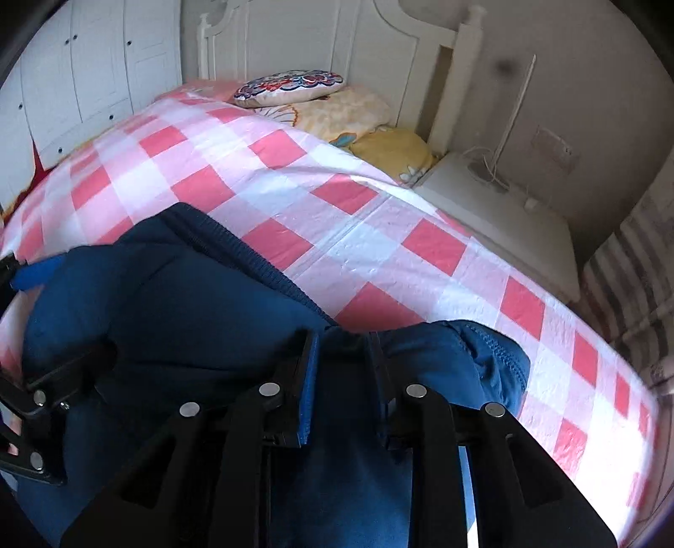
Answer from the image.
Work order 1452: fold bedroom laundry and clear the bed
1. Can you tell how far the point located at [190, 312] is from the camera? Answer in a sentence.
From where the picture was taken, the point located at [190, 312] is about 118 mm away.
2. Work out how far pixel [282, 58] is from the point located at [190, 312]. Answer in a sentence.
The real-world distance between pixel [282, 58] and the point located at [190, 312] is approximately 1246 mm.
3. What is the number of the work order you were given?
The work order number is 1452.
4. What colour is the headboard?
The headboard is white.
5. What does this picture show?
It shows black grippers at a piece of dark blue fabric on a bed with a checked cover.
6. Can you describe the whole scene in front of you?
I'm in a bedroom, looking over a bed with a checked cover and a few pillows by the headboard. My black grippers are at some dark blue fabric lying on the bed. There is a pale bedside table to the right, with striped fabric hanging near it, and white cabinet doors at the upper left.
